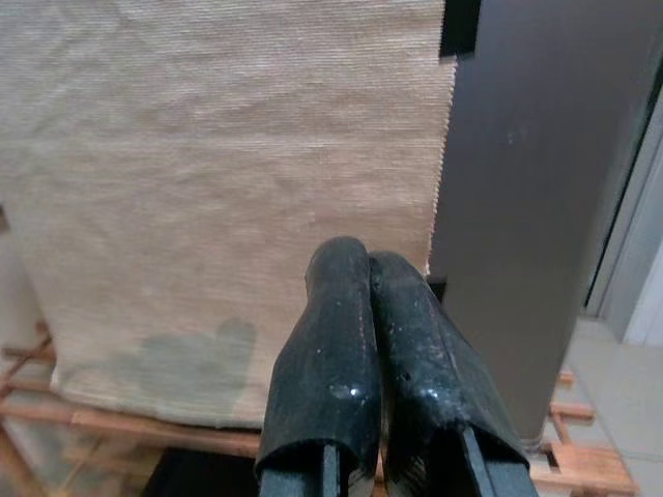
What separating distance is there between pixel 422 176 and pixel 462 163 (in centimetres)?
2.2

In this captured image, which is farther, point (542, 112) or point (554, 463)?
point (554, 463)

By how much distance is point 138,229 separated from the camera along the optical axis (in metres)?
0.28

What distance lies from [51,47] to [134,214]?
0.10 metres

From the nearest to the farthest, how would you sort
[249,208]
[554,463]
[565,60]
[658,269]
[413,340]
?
1. [413,340]
2. [565,60]
3. [249,208]
4. [554,463]
5. [658,269]

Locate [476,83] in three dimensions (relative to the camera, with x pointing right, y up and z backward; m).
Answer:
(0.072, 0.080, -0.209)

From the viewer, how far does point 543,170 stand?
0.23 meters

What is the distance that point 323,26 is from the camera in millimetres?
207

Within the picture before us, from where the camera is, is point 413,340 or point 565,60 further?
point 565,60

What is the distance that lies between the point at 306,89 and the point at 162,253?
0.486 ft

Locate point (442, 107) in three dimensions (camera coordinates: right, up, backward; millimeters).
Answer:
(57, 70, -215)

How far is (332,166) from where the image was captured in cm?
23.6

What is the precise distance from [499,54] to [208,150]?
0.16m

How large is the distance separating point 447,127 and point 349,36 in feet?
0.22

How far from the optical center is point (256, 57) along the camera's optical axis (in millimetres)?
218

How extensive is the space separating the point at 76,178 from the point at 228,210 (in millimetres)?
106

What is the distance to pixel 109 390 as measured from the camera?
1.143ft

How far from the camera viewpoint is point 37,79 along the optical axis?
0.25 meters

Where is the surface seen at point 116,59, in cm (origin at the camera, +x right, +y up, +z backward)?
(-12.0, 10.2, -23.2)

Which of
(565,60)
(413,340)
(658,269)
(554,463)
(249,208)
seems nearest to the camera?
(413,340)

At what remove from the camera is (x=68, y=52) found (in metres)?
0.24

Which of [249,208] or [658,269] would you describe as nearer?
[249,208]

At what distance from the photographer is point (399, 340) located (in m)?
0.06
